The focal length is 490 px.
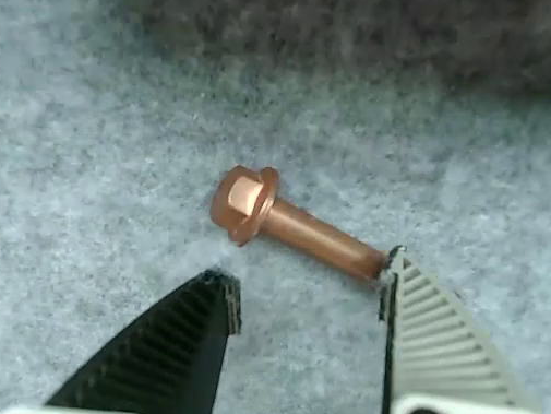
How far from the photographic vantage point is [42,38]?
0.337ft

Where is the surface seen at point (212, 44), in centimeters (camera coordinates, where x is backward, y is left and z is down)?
(-10.2, 1.3, -3.4)

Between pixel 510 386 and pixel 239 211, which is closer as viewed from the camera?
pixel 510 386

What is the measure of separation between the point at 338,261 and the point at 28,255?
8.0cm

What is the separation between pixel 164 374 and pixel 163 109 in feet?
0.18

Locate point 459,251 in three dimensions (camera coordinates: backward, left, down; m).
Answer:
(-0.121, -0.045, 0.011)

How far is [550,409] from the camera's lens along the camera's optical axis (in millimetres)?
144

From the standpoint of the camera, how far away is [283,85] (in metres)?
0.10

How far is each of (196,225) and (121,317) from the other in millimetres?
38

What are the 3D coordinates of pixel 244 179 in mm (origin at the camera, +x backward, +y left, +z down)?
(-111, 7, -6)

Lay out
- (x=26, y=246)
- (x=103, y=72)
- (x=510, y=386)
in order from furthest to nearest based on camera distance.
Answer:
(x=26, y=246)
(x=103, y=72)
(x=510, y=386)

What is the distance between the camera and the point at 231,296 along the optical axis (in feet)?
0.41

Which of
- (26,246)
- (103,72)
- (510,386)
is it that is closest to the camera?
(510,386)

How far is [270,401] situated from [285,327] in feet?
0.10

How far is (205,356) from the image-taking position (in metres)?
0.10

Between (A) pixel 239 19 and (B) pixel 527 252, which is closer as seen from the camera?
(A) pixel 239 19

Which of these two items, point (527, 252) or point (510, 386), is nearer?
point (510, 386)

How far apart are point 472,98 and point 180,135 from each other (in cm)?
6.4

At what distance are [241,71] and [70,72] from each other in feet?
0.12

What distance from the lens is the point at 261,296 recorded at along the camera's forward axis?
0.13 meters

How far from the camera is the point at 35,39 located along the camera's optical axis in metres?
0.10

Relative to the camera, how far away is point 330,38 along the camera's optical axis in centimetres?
10.0

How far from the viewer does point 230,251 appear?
0.408 feet
